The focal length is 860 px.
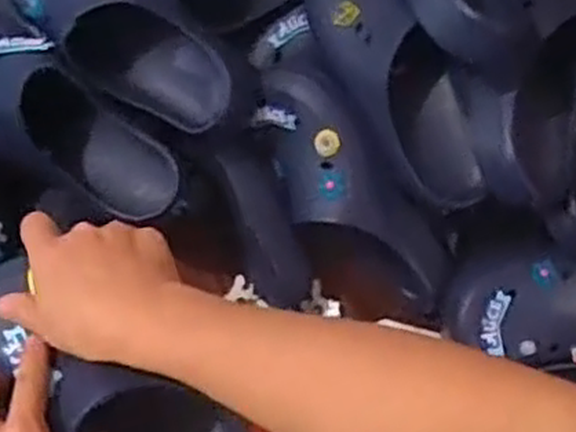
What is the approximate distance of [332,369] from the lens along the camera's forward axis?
430 mm

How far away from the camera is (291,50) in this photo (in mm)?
904

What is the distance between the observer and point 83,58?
0.80 m

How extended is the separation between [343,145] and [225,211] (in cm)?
13.9

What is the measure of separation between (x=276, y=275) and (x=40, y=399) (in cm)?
38.1

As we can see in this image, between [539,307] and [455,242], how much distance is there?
0.343ft

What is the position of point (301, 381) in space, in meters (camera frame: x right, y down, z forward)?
(0.007, 0.084, 0.438)

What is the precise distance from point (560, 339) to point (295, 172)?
300 mm

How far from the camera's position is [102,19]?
808mm

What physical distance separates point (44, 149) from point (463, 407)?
0.54 metres

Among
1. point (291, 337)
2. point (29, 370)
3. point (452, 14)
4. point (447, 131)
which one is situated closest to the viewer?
point (291, 337)

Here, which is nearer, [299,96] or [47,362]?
[47,362]

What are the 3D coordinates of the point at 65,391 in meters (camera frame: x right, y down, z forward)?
(-0.132, 0.104, 0.525)

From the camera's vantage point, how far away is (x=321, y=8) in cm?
83.7

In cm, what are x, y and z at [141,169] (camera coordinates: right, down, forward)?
(-13.6, -4.3, 81.1)

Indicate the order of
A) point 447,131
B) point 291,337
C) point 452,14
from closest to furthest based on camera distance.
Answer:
1. point 291,337
2. point 452,14
3. point 447,131

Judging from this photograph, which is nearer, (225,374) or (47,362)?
(225,374)

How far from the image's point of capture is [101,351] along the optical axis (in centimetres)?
50.4

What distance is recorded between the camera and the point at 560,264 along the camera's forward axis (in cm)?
79.9

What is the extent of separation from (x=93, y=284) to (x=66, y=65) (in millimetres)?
343

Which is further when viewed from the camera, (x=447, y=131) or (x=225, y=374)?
(x=447, y=131)

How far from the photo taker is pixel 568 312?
0.80m

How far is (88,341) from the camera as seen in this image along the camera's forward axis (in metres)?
0.51
